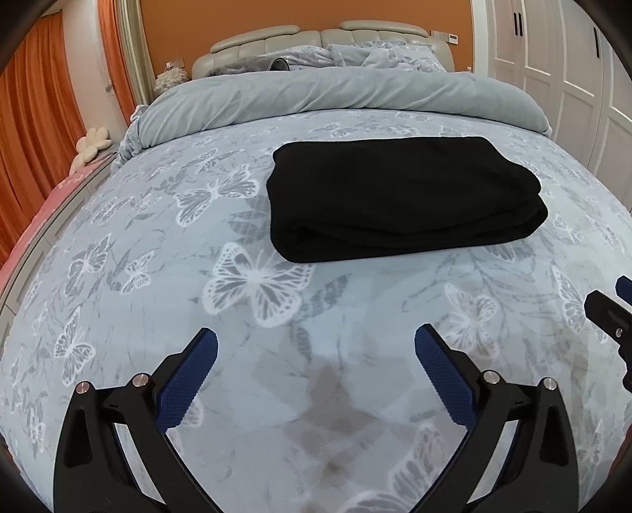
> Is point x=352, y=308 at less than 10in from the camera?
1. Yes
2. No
1. Yes
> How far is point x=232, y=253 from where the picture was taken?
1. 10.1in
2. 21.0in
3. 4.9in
1. 10.1in
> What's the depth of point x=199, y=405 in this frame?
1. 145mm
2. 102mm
1. 145mm
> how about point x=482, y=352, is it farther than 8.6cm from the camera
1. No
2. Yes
2. Yes
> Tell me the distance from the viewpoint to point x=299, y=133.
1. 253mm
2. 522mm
2. 522mm
